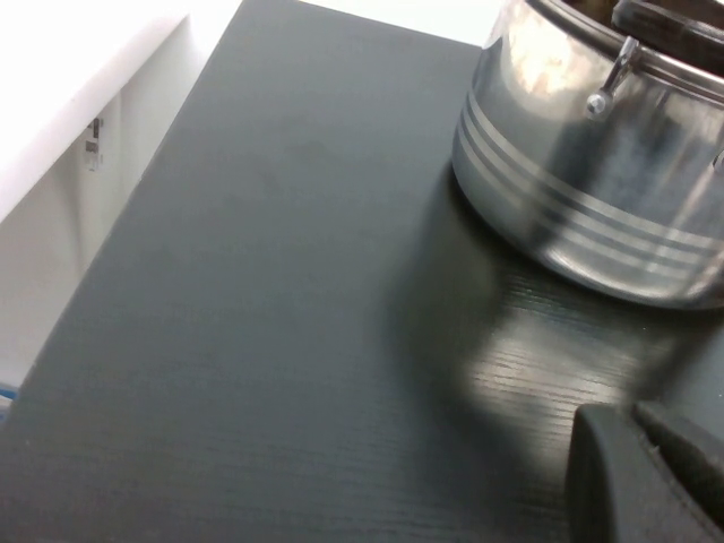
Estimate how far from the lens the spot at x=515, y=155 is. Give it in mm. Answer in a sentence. The spot at x=515, y=155 appears at a camera distance of 374 mm.
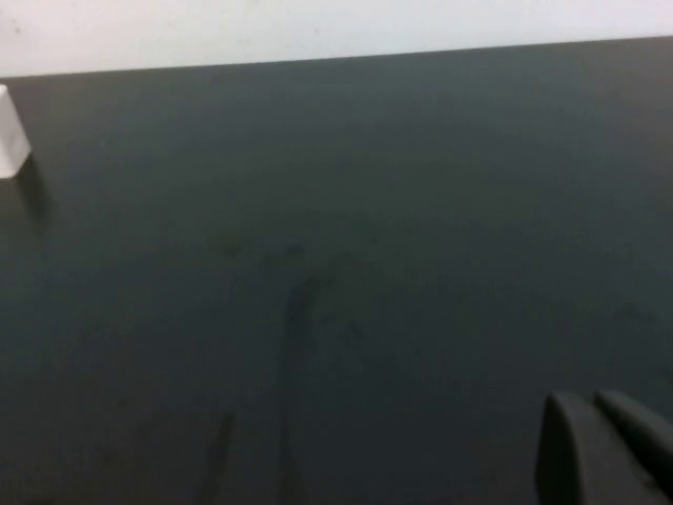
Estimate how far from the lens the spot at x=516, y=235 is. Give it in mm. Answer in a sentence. The spot at x=516, y=235 appears at a camera distance of 397 mm.
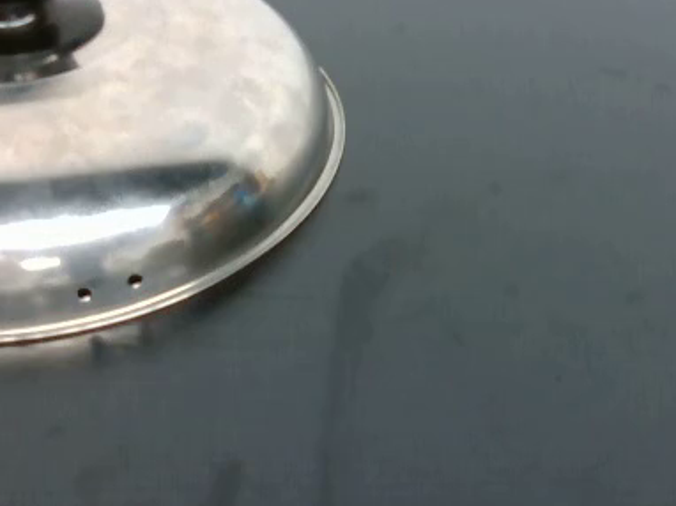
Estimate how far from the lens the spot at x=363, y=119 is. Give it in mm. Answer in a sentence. The spot at x=363, y=119 appears at a camera distance of 433 mm.
